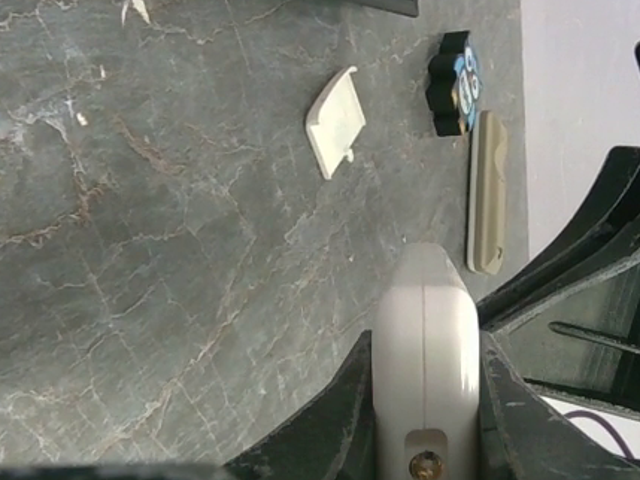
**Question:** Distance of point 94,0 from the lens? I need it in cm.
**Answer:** around 19.2 centimetres

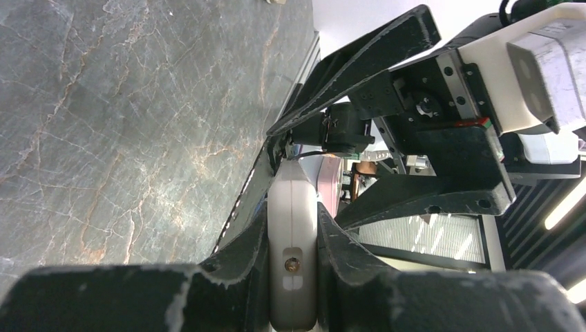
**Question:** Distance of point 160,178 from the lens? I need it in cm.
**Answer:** around 23.8 centimetres

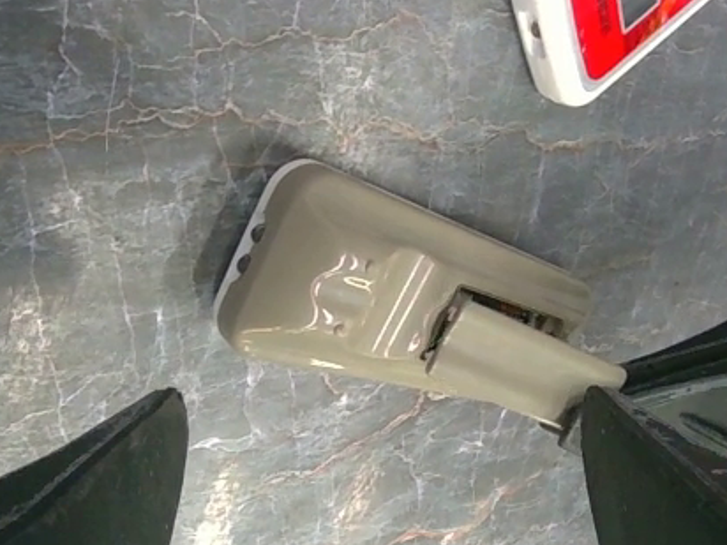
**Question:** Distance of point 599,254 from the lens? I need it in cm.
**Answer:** around 27.7 centimetres

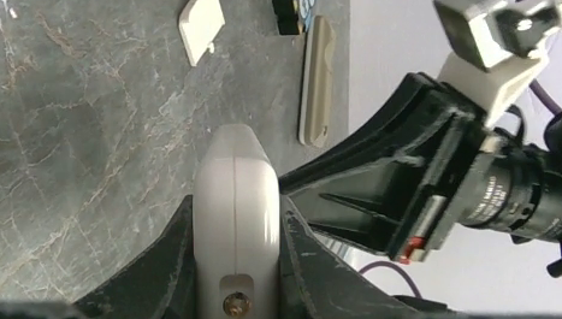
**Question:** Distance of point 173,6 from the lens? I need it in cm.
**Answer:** around 27.6 centimetres

